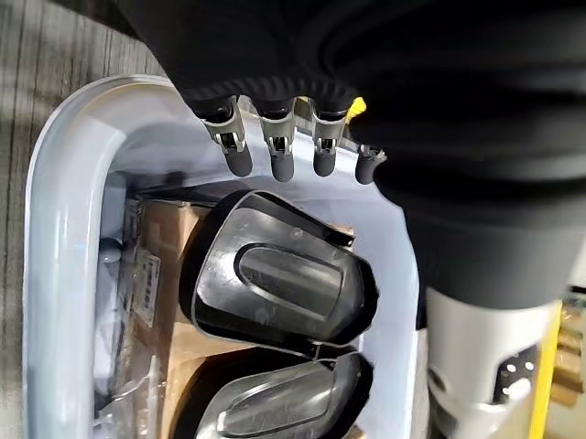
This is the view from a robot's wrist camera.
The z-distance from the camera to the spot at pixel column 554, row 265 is 5.0 centimeters.
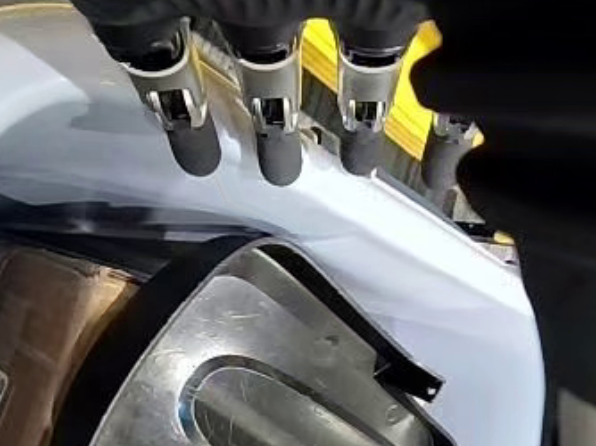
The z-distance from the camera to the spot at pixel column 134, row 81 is 12.5 centimeters.
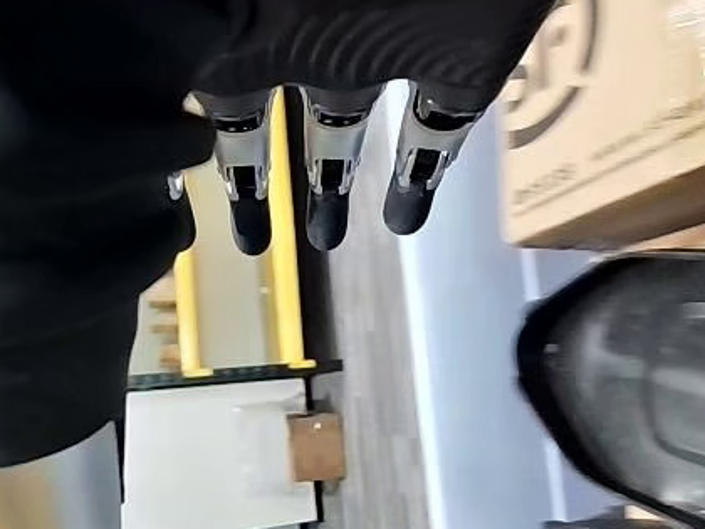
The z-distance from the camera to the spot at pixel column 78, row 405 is 6.4 centimeters.
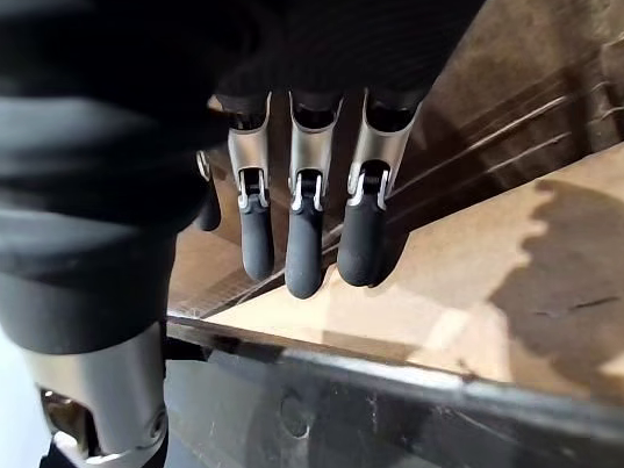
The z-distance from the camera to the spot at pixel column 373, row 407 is 8.2 centimeters.
